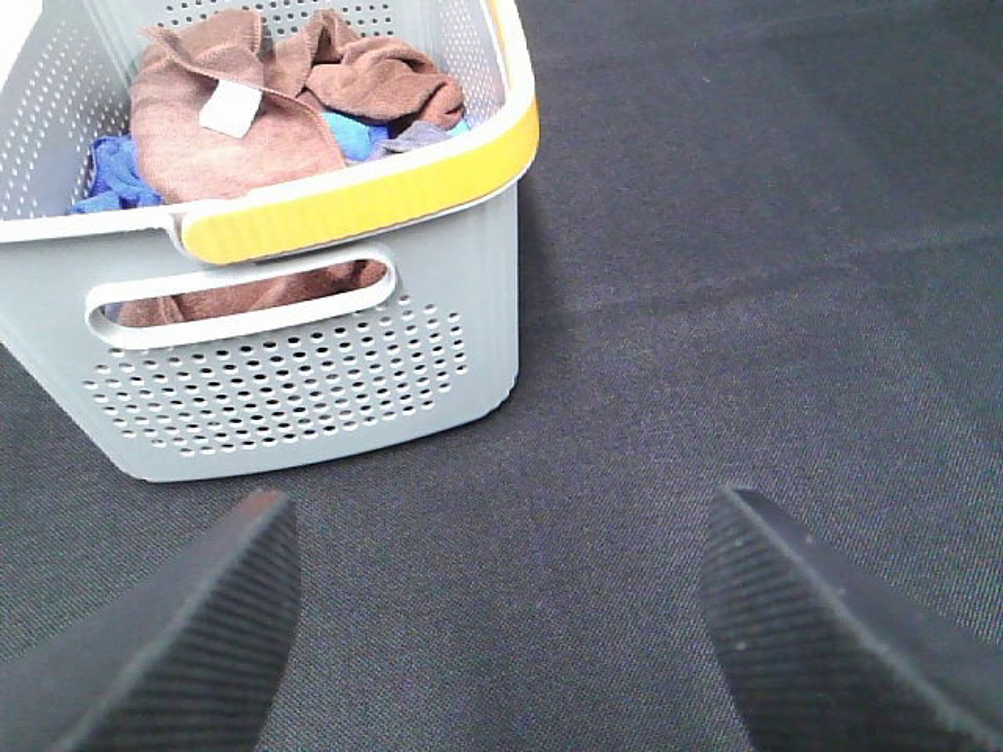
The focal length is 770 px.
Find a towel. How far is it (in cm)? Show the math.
Pixel: (378, 79)
Opposite edges: (132, 126), (426, 56)
Apparent size = √((426 - 132)² + (126 - 56)²) = 302 px
Physical size ≈ 20.5 cm
Depth = focal length · physical size / apparent size = 770 · 20.5 / 302 = 52.3 cm
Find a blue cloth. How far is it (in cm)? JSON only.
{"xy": [116, 188], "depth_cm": 47.5}
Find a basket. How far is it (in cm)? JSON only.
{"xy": [395, 361], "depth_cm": 37.3}
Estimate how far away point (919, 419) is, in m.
0.423
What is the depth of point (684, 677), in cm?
34.6
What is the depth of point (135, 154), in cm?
45.3
